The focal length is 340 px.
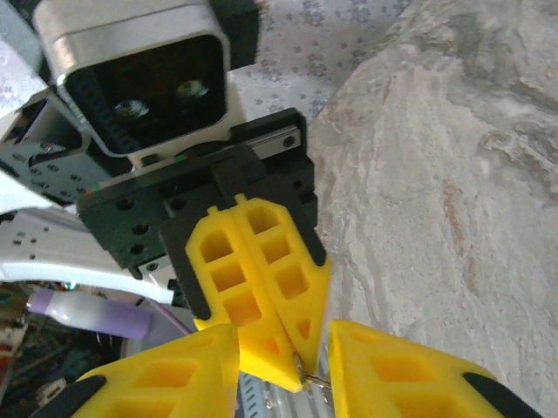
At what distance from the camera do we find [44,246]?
0.380m

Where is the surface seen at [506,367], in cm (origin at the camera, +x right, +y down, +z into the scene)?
(16.8, 11.7, 25.0)

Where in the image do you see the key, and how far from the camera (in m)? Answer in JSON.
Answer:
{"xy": [311, 380], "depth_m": 0.107}

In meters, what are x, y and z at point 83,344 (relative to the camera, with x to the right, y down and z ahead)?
(-1.499, 1.029, 2.566)

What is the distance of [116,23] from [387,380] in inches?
4.08

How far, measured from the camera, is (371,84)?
524 millimetres

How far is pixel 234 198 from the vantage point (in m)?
0.128

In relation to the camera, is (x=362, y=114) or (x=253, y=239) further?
(x=362, y=114)

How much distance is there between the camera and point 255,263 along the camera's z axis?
11.7cm

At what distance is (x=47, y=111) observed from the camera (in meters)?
0.206

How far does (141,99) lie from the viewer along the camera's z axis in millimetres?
101

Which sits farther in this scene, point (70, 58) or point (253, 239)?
point (253, 239)

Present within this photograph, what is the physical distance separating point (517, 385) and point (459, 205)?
0.158 m

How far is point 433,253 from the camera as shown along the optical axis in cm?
33.2

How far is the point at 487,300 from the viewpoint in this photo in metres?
0.278

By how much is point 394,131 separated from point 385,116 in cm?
3.8

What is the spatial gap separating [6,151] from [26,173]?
0.054 feet

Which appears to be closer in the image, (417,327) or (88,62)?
(88,62)
